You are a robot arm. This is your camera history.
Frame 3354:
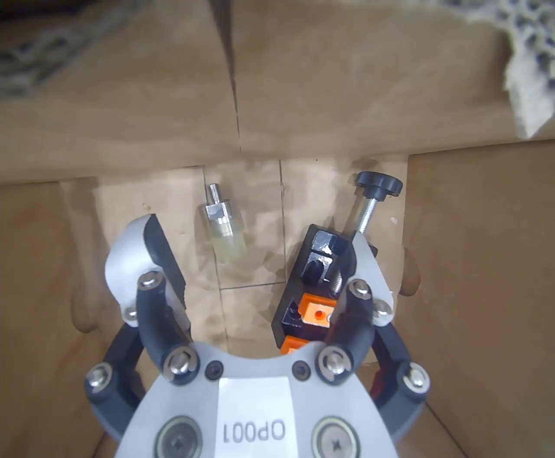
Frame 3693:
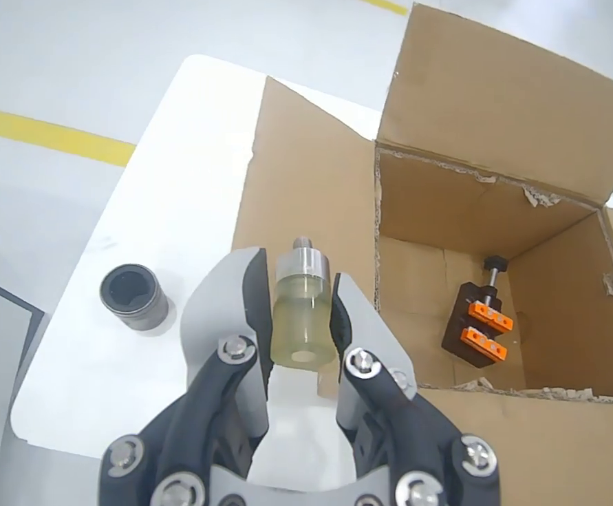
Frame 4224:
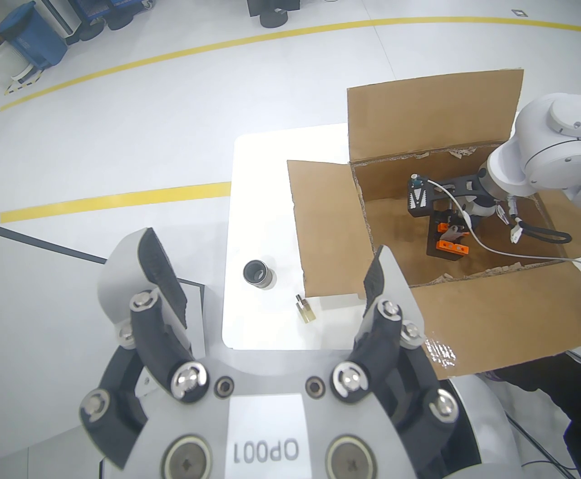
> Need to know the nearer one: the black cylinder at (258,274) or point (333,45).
the black cylinder at (258,274)
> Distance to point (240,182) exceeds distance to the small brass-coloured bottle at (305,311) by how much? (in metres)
0.138 meters
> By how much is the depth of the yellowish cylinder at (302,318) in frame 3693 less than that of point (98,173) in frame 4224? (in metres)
1.361 meters
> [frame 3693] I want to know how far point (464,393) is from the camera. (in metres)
0.235 meters
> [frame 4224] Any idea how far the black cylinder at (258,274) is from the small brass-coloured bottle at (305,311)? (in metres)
0.130 meters
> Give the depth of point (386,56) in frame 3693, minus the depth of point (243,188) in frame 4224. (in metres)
1.170 meters
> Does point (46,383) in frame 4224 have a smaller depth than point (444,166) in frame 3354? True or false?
false
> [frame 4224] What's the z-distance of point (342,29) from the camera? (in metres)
1.717 meters
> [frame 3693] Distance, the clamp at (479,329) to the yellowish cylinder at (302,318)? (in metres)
0.388 meters
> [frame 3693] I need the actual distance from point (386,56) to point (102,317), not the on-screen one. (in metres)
1.894 meters
